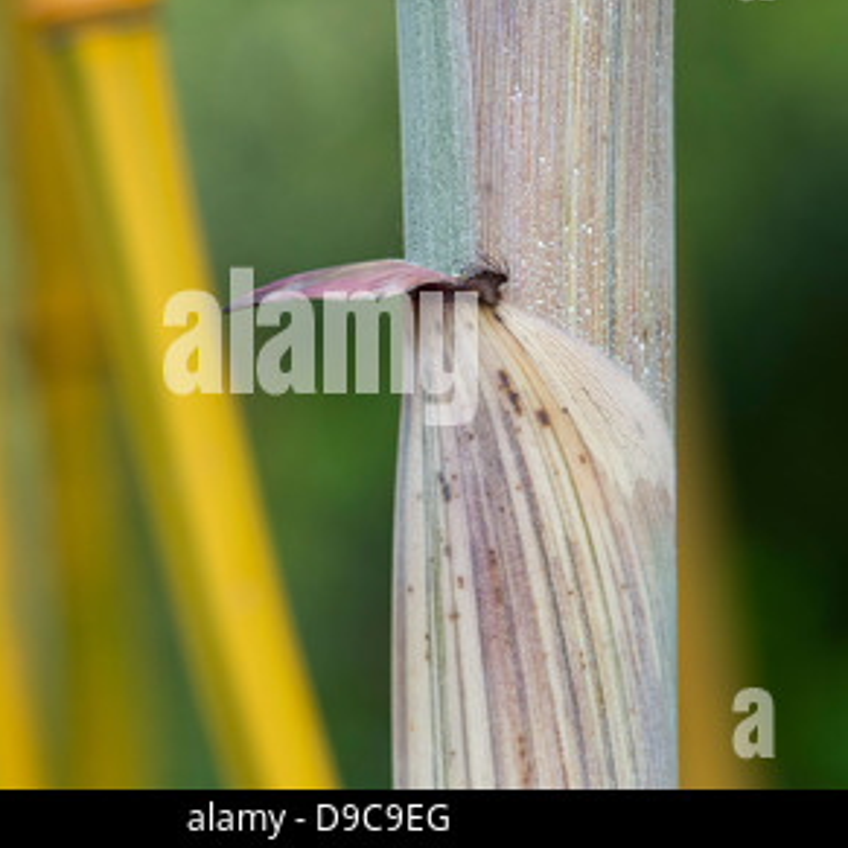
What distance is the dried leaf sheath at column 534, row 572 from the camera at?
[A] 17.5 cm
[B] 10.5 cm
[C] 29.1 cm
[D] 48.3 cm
C
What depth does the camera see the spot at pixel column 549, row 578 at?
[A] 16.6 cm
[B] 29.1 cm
B
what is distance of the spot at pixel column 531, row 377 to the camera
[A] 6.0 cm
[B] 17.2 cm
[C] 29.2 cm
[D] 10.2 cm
C
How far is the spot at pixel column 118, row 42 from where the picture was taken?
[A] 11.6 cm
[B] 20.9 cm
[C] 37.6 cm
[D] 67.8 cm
C
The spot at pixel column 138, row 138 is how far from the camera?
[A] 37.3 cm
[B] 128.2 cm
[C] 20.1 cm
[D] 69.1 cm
A
